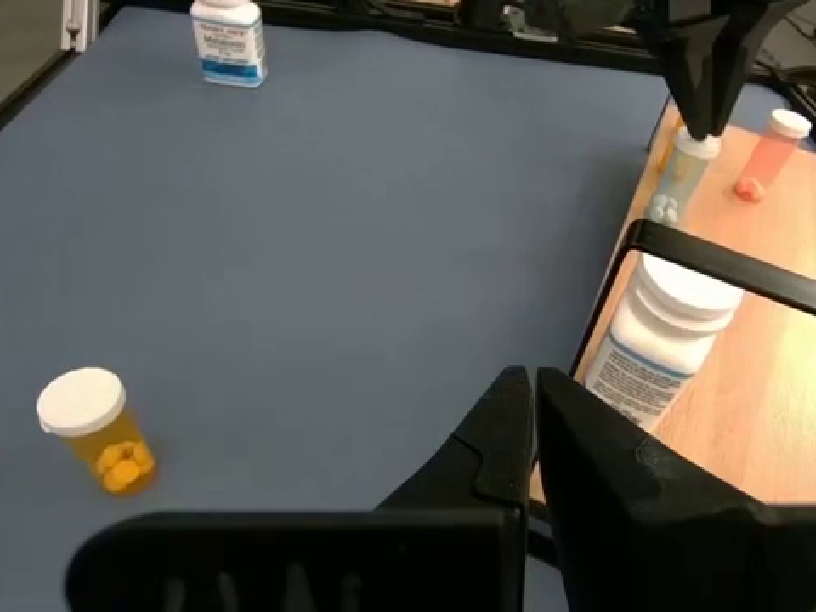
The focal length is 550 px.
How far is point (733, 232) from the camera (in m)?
0.368
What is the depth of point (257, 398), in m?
0.280
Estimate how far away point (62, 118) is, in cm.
41.6
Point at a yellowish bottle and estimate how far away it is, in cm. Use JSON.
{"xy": [84, 415], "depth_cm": 19.7}
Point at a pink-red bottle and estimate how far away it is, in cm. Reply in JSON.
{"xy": [779, 141], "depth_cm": 36.4}
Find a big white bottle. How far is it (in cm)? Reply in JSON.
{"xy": [228, 28], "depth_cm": 44.6}
